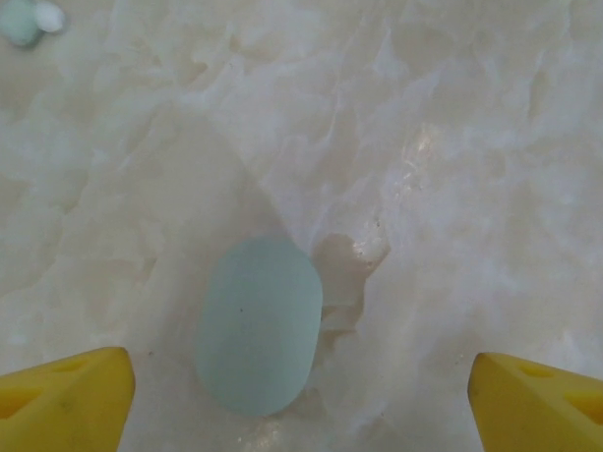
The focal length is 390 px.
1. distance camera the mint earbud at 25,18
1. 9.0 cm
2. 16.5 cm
2
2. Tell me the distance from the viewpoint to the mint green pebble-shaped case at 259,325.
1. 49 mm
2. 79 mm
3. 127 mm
3
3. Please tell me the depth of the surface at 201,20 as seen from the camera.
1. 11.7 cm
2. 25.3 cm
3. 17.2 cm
3
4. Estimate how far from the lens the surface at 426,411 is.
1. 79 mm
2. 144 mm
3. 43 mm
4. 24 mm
2
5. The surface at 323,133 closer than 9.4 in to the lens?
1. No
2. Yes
2
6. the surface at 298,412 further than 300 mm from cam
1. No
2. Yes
1
